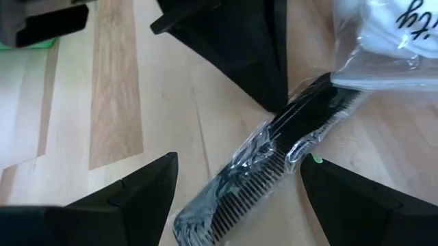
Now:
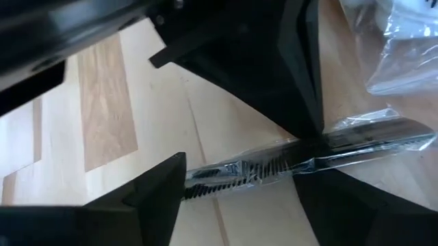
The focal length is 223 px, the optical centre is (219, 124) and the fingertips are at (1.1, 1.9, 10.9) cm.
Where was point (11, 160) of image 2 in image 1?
[13, 152]
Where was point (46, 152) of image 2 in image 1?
[50, 148]
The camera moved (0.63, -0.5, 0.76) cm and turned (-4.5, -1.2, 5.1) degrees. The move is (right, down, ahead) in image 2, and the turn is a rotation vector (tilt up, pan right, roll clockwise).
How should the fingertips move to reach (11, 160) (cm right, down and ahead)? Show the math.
In image 1: (13, 152)
Lens distortion: small
Corrected for the turn = (13, 152) rotated by (4.5, 1.2, -5.1) degrees = (26, 151)
Disparity in x = 26 - 11 = 15 px
Pixels from centre = 26 - 219 = -193 px
Depth = (focal length * move right - pixels from centre * move ahead) / disparity = (223 * 0.63 - (-193) * 0.76) / 15 = (140.49 - (-146.68)) / 15 = 287.17 / 15 = 19.1 cm
Right of the camera ~ -18.0 cm
Down from the camera ~ 3.1 cm
Offset = (right, down, depth) - fingertips = (-18.0, 3.1, 19.1) - (1.1, 1.9, 10.9) = (-19.1, 1.2, 8.2) cm
Would the fingertips close on that exact spot? no
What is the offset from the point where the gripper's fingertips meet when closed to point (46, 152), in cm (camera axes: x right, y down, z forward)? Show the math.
In image 1: (50, 148)
Lens distortion: small, but the parallax is too slight for a reliable depth
Estimated depth ~ 17.1 cm
Right of the camera ~ -13.5 cm
Down from the camera ~ 2.2 cm
Offset = (right, down, depth) - fingertips = (-13.5, 2.2, 17.1) - (1.1, 1.9, 10.9) = (-14.6, 0.3, 6.2) cm
Would the fingertips close on that exact spot? no
